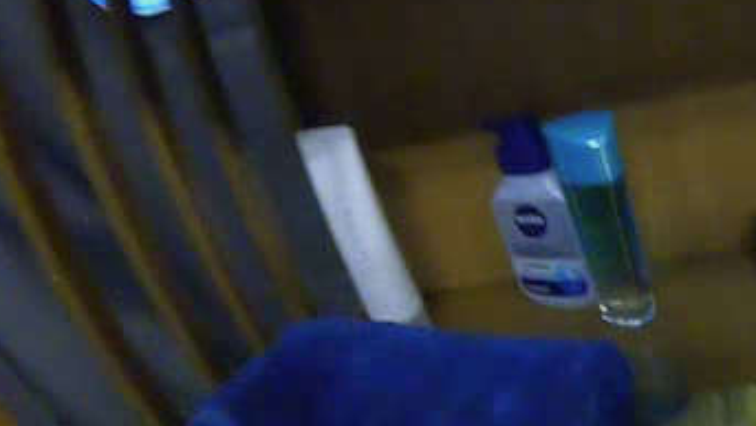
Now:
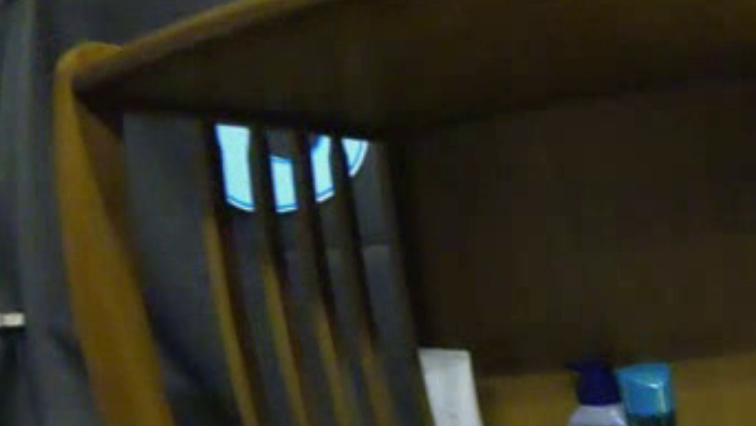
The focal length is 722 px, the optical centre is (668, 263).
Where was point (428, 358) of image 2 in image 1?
[310, 143]
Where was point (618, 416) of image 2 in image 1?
[553, 187]
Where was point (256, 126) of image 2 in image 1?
out of view
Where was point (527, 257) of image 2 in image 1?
out of view
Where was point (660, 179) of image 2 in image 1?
out of view
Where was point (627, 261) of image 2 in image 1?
out of view
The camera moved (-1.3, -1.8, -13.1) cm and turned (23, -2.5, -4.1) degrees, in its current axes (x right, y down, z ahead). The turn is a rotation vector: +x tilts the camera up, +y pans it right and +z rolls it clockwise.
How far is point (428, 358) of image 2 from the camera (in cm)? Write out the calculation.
Same point in image 1: (310, 143)
Lens distortion: too large to triangulate
Depth by eye ≈ 53.4 cm
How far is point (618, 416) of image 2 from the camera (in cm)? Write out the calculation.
Same point in image 1: (553, 187)
Lens distortion: too large to triangulate
Depth by eye ≈ 53.2 cm
